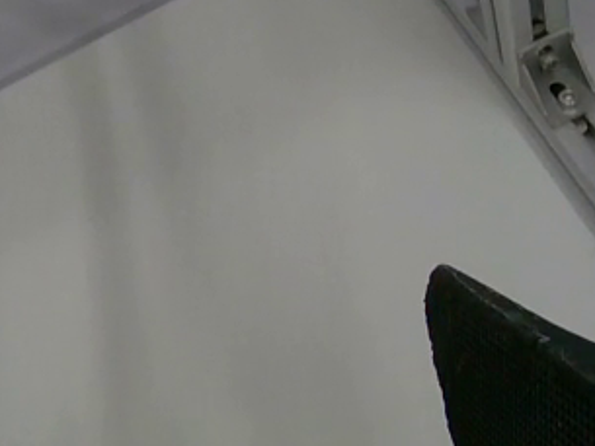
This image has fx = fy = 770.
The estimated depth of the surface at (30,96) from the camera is 73.4 cm.
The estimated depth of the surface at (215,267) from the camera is 57.2 cm.
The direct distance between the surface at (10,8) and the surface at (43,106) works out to 10.3 cm.
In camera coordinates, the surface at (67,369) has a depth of 56.8 cm.
